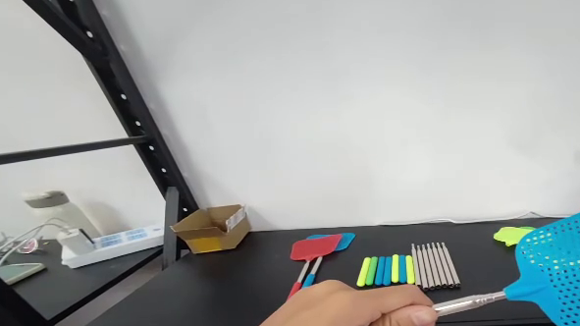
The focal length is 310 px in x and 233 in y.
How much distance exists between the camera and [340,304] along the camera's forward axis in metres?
0.154

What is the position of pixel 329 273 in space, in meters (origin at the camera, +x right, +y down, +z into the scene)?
(0.058, 0.245, 0.513)

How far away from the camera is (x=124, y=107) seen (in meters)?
0.777

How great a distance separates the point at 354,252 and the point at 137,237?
494mm

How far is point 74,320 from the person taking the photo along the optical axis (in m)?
0.550

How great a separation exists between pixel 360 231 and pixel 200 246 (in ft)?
1.082

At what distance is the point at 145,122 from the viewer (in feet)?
2.594

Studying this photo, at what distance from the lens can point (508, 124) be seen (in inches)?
22.68

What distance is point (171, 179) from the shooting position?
82.8cm

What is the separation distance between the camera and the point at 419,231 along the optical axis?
2.053 ft

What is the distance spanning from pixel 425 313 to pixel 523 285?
6.3 cm

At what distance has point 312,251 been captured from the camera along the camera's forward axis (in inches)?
24.16

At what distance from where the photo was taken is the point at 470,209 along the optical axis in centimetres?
62.2

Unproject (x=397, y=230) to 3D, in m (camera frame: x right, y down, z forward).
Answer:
(0.230, 0.189, 0.660)

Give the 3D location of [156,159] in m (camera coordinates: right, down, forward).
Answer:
(-0.256, 0.004, 0.819)

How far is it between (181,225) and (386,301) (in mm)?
645
